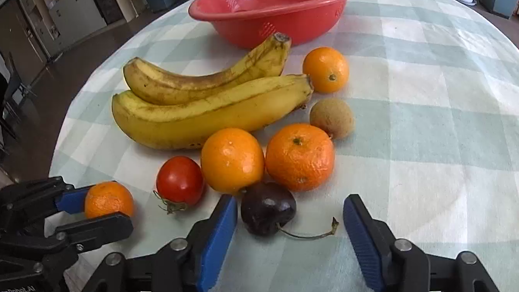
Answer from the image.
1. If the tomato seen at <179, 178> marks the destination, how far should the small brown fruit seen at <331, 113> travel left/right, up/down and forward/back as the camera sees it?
Left by 9.0 centimeters / down by 3.8 centimeters / back by 1.7 centimeters
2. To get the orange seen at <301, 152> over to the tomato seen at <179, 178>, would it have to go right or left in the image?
Left
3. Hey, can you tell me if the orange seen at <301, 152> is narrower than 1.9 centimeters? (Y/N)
N
